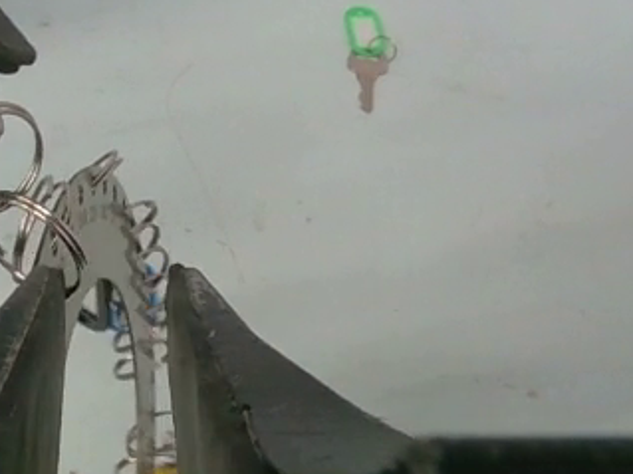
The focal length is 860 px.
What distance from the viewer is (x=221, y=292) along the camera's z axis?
1.463 ft

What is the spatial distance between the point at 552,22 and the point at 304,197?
231mm

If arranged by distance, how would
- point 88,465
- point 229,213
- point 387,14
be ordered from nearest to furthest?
1. point 88,465
2. point 229,213
3. point 387,14

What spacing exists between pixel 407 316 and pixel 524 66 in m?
0.209

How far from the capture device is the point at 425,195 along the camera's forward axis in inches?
19.83

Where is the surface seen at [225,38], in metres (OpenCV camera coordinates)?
(-0.060, -0.130, 0.554)

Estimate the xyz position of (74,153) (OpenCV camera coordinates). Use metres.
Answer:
(-0.141, -0.048, 0.480)

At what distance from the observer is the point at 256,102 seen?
0.526 metres

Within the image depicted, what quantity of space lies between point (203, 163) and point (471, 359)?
0.177 m

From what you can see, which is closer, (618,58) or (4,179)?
(4,179)

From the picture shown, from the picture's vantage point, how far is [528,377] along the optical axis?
0.449m

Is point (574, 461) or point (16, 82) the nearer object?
point (574, 461)

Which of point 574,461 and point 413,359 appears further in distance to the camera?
point 413,359

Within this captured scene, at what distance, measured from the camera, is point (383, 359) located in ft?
1.443

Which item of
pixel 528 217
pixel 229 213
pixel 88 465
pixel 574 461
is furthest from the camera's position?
pixel 528 217

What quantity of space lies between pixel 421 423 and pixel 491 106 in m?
0.218

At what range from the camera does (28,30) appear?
0.532 metres

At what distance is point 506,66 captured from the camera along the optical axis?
57.5cm

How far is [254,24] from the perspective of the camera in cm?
56.4

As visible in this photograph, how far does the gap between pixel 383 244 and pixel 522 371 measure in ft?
0.302

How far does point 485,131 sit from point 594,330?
0.134m

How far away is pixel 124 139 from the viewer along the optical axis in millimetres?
493

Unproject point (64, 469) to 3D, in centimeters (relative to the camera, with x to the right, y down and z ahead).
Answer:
(-11.4, 10.6, 37.9)
